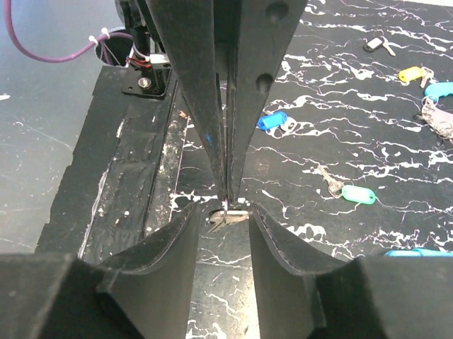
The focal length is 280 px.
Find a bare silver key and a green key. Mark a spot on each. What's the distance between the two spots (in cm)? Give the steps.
Bare silver key: at (335, 185), depth ≈ 39.1 cm
Green key: at (352, 193), depth ≈ 38.3 cm
Difference across the image ≈ 2.3 cm
Depth difference = 39.1 - 38.3 = 0.8 cm
Straight-line distance = sqrt(difference across the image^2 + depth difference^2) = sqrt(2.3^2 + 0.8^2) = 2.4 cm
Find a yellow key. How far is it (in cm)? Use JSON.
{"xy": [413, 73], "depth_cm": 49.6}
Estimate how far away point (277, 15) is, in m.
0.096
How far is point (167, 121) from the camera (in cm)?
42.6
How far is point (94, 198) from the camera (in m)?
0.360
